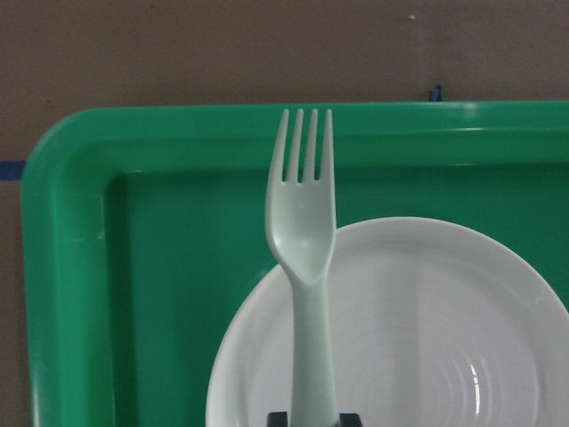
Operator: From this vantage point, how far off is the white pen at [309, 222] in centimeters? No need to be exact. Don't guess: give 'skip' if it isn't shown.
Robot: skip
Operator: What's the distance to the surface at [397, 163] from the camera position in centimeters? No need to be exact.
Robot: 20 centimetres
Operator: In this image, is the fork at [302, 259] over 23 centimetres away from the camera? Answer yes or no. Don't guess: give 'skip' if it isn't shown.
Robot: no
Operator: How far off is the surface at [126, 74] from whoever took this picture in centimeters? No need to be exact.
Robot: 21 centimetres
